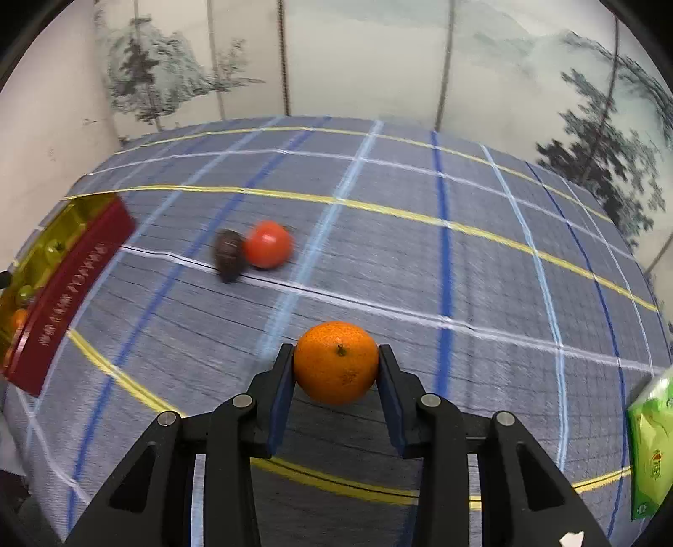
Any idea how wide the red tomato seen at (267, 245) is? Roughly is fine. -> 0.03 m.
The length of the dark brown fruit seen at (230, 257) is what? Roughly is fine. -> 0.04 m.
